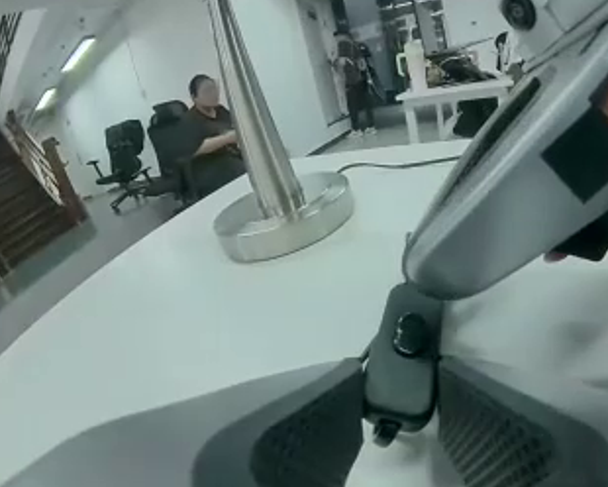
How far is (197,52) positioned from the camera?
9.528 feet

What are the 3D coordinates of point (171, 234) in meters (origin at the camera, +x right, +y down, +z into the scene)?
(-0.191, -0.011, 0.436)

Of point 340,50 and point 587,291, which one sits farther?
point 340,50

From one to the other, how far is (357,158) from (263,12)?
139.60 inches

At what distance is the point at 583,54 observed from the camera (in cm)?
4.7

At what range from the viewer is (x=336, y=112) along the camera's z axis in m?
4.272

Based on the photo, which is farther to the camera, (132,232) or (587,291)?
(132,232)

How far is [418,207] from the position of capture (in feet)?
0.893

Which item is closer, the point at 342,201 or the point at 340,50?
the point at 342,201

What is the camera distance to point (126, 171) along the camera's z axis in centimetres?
369.5

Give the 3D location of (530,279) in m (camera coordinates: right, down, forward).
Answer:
(0.135, 0.025, 0.145)

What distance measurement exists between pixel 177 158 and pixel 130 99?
2.386 meters

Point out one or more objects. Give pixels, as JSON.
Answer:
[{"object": "small black in-line switch", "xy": [397, 356]}]

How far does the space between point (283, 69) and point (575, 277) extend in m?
3.848

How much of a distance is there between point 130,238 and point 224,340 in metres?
3.451

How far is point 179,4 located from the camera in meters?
2.693

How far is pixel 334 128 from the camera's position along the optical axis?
13.996 feet

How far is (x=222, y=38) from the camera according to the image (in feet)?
0.792
